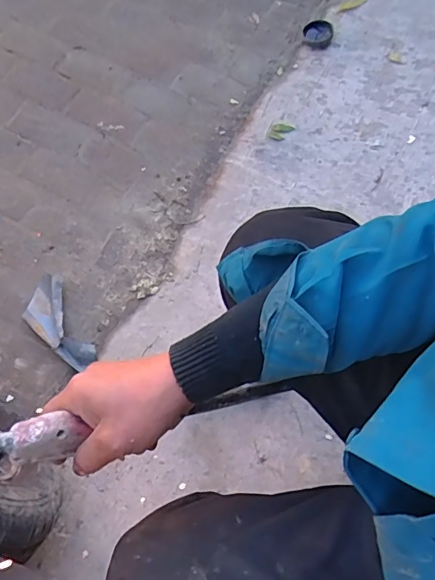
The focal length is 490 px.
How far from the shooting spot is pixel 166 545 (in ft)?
1.54

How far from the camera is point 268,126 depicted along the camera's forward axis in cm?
114.8

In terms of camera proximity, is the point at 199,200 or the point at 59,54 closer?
the point at 199,200

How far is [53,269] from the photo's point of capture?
1059 millimetres

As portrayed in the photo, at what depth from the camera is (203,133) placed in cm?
117.0

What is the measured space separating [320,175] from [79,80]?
66.4 cm

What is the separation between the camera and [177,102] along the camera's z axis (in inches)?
47.30

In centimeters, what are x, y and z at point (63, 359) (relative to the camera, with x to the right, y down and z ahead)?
(-31.2, 14.0, 98.9)

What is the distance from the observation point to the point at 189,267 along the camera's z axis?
1.05 meters

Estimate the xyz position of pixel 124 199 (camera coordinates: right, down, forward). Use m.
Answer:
(-0.212, -0.208, 1.118)

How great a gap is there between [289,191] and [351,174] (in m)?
0.14

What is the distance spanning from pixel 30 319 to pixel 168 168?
45.8 cm

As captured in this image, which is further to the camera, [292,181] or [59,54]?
[59,54]

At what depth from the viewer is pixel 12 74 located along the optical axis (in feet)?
4.09

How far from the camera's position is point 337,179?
41.62 inches

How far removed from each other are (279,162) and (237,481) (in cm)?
68.3

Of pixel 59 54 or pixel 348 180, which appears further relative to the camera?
pixel 59 54

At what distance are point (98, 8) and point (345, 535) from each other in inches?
53.68

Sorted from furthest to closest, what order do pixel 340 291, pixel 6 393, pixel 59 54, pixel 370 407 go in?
pixel 59 54, pixel 6 393, pixel 370 407, pixel 340 291

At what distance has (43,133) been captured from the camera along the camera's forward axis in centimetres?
118.6

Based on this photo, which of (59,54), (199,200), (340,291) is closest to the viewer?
(340,291)

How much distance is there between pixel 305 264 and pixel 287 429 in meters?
0.54

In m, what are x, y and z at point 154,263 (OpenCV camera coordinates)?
(-0.138, -0.059, 1.065)
